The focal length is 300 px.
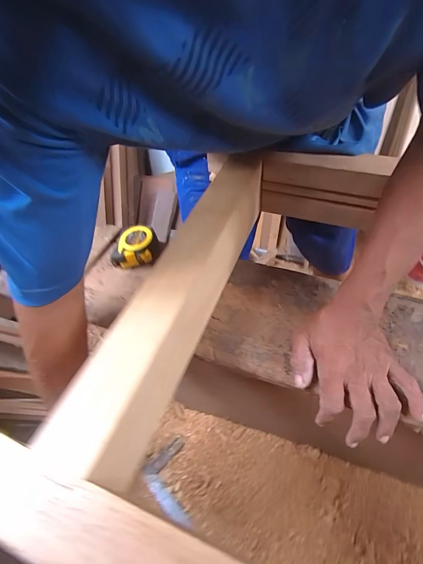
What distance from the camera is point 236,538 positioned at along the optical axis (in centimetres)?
62.8

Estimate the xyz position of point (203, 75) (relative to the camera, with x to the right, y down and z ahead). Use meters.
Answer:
(-0.006, -0.158, 0.240)

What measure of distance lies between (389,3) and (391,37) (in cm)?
2.4

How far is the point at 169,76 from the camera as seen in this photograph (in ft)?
0.755

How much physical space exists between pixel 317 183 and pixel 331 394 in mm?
321

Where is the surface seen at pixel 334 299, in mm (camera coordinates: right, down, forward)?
(157, 23, 383)

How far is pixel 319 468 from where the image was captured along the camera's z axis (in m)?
0.643

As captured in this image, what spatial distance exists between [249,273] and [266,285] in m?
0.034

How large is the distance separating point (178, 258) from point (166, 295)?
55 mm

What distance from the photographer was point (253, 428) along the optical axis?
726mm

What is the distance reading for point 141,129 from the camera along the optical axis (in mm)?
270

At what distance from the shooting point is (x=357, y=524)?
58.5 cm

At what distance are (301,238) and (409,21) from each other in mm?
590

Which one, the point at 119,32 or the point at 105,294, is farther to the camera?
the point at 105,294

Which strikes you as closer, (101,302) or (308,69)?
(308,69)

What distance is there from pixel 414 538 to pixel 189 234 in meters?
0.687

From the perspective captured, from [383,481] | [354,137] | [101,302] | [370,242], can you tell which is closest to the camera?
[370,242]

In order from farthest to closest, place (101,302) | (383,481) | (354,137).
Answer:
1. (383,481)
2. (354,137)
3. (101,302)

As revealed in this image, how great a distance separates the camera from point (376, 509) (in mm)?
588

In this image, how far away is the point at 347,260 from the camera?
2.563 feet

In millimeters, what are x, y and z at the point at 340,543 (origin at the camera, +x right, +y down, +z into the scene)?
(252, 511, 574)

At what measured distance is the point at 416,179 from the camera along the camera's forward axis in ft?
1.128

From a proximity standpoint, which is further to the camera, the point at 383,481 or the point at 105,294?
the point at 383,481
